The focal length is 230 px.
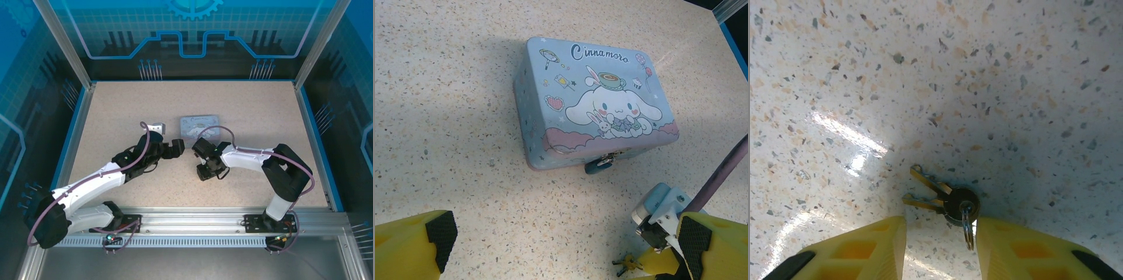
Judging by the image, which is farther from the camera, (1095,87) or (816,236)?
(816,236)

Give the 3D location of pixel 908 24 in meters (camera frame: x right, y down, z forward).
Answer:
(-0.009, -0.038, 0.073)

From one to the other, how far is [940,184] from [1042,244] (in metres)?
0.039

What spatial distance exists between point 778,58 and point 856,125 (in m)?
0.037

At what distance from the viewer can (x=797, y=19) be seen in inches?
3.03

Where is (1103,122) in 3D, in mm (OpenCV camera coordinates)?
(55, -7, 75)

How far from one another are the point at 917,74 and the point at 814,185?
6.4 cm

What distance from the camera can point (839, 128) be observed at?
0.087 m

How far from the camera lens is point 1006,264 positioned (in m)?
0.058

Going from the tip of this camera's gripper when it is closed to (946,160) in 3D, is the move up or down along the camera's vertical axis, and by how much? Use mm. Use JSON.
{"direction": "up", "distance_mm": 28}

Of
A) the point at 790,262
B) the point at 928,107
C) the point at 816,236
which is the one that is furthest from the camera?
the point at 816,236

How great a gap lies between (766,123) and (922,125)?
0.063 meters

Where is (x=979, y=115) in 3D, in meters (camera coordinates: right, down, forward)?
(0.015, -0.009, 0.079)

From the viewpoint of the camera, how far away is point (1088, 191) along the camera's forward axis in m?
0.082

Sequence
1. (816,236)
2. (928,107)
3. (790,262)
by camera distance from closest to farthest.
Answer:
1. (790,262)
2. (928,107)
3. (816,236)

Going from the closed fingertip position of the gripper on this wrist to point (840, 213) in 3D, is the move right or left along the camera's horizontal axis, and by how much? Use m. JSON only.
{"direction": "left", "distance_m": 0.043}

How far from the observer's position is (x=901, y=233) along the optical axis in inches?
3.36

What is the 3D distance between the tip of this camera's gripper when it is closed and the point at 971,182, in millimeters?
24

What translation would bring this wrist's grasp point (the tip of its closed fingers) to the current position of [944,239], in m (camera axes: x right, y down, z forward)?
(0.002, 0.006, 0.003)

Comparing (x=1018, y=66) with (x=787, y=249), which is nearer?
(x=1018, y=66)

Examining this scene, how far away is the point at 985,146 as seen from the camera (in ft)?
0.269

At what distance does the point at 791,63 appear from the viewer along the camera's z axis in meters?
0.082

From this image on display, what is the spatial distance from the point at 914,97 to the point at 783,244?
0.313 ft

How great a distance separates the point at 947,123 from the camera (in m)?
0.081

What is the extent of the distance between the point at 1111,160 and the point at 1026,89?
1.56 inches

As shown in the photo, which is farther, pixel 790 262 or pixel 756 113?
pixel 756 113

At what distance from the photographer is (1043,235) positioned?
0.238ft
